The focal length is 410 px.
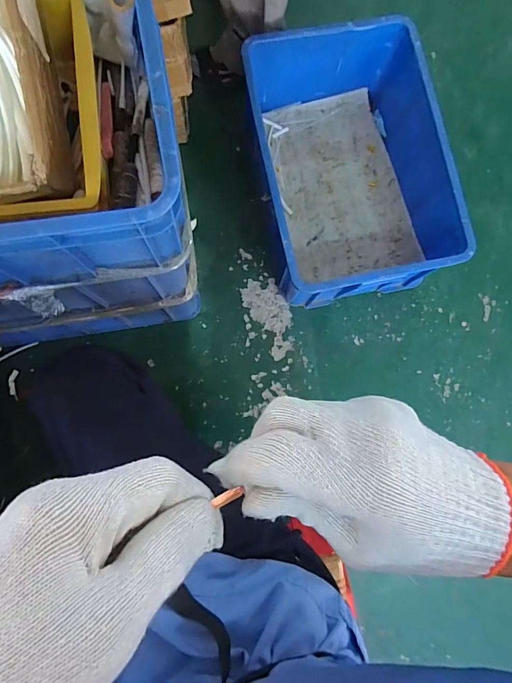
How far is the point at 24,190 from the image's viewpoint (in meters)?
0.434

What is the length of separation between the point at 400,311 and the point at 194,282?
0.621 metres

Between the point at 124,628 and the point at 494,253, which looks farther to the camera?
the point at 494,253

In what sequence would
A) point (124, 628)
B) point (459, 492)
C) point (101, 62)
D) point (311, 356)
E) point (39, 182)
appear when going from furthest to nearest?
point (311, 356), point (101, 62), point (39, 182), point (459, 492), point (124, 628)

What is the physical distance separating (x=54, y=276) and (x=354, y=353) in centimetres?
78.4

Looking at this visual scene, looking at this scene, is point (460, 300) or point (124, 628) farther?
point (460, 300)

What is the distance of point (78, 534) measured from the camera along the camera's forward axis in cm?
15.9

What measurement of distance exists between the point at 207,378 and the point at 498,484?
90.9 centimetres

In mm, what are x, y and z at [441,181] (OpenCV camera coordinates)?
(454, -392, 1010)

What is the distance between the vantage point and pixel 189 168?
1.150 meters

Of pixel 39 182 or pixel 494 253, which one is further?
pixel 494 253

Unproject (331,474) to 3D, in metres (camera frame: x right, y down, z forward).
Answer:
(0.034, 0.059, 0.184)

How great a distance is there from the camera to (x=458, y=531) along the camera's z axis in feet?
0.636

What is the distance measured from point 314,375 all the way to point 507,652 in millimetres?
954

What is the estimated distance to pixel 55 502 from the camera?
0.524 ft

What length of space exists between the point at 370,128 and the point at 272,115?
30.0cm

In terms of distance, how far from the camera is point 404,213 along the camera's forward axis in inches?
46.35

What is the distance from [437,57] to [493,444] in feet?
4.051

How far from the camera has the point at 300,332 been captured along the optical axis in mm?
1119

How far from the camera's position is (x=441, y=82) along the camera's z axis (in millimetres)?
1306

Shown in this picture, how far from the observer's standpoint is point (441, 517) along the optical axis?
0.189 m

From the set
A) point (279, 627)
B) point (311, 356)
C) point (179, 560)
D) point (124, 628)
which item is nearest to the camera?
point (124, 628)

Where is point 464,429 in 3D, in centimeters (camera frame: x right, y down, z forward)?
(57.0, 24.2, 113.3)
